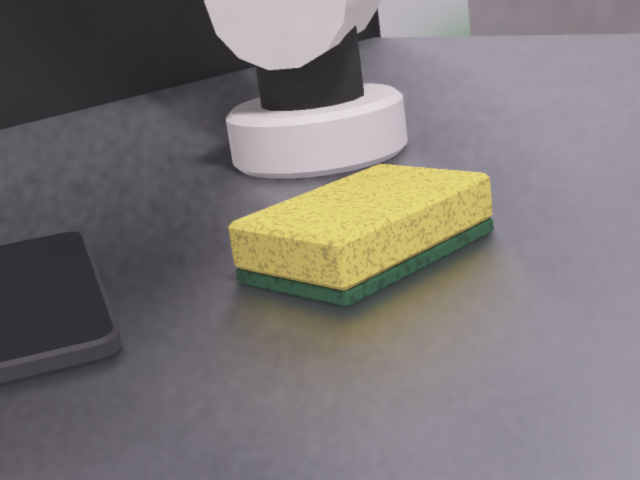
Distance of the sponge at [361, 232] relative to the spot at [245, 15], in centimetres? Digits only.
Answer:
22
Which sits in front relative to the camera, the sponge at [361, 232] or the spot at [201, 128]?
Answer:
sponge at [361, 232]
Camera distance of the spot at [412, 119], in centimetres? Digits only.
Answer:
68
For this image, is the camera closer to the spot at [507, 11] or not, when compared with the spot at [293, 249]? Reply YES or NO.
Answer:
NO
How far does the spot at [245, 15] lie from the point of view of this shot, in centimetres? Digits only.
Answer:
55
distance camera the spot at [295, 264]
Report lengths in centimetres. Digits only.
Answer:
38
